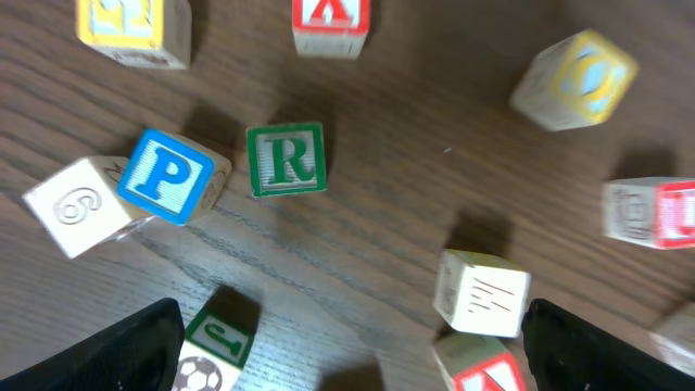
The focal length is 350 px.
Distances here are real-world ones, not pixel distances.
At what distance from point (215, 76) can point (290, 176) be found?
67 mm

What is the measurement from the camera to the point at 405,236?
0.585ft

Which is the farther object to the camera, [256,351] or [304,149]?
[256,351]

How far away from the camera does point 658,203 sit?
0.513ft

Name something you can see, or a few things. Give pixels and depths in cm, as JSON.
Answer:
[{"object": "white cube", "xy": [481, 292], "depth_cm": 15.2}, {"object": "red-lettered cube", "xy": [490, 368], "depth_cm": 15.4}]

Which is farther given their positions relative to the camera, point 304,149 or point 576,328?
point 304,149

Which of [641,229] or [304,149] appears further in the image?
[641,229]

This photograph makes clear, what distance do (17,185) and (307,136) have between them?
0.458 ft

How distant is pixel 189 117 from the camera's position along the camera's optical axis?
0.541 ft

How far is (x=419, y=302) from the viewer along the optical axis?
7.16 inches

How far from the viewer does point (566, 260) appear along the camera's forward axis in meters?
0.187

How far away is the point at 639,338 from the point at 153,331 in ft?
0.785

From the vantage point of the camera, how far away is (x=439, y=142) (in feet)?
0.578

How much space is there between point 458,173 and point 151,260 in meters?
0.157

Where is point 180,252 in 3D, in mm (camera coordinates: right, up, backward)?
(-82, -27, -170)

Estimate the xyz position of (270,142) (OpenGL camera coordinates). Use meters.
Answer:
(-0.031, 0.021, -0.139)

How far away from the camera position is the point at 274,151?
5.48 inches

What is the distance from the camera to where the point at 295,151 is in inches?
5.51
